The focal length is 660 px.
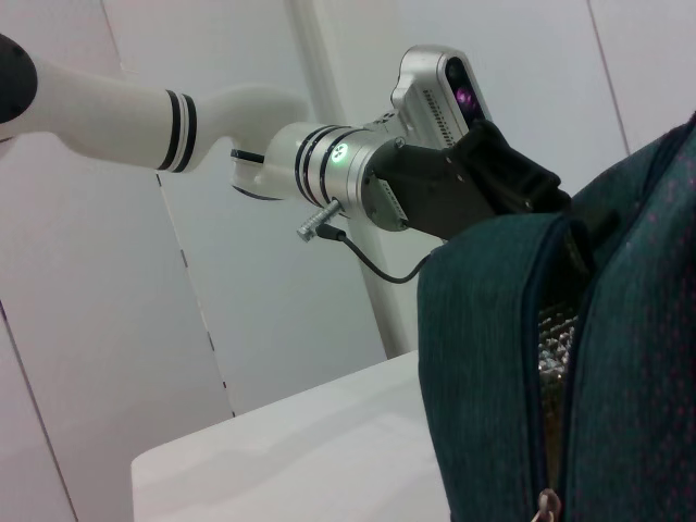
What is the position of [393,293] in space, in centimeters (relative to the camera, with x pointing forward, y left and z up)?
(150.5, -8.7, -6.8)

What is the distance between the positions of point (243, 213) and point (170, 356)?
0.35 meters

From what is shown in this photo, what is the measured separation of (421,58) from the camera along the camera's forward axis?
461 mm

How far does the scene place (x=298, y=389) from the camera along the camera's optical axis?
4.994ft

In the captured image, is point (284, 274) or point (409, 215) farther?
point (284, 274)

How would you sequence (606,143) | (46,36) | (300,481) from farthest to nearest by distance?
(46,36)
(606,143)
(300,481)

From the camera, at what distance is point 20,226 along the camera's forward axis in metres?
1.39

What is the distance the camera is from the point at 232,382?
4.902ft

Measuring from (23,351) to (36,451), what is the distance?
21.5cm

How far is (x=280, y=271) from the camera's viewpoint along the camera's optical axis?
1.50m

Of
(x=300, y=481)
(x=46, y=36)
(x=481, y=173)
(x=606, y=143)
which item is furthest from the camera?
(x=46, y=36)

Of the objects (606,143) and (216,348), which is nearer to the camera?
(606,143)

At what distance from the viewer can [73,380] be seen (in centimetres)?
141.9

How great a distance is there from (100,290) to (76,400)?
0.785 feet

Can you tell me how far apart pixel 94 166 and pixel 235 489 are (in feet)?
3.34

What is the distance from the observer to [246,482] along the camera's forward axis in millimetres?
610

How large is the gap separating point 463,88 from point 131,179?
112.2cm

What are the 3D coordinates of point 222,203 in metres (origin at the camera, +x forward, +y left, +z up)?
(1.469, 0.296, 0.133)

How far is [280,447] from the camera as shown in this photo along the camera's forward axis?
66.8 centimetres

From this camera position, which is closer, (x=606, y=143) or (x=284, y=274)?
(x=606, y=143)

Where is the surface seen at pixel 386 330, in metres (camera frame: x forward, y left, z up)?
(1.560, -0.074, -0.158)

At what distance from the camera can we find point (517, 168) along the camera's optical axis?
0.33 m

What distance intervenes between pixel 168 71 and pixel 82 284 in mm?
489
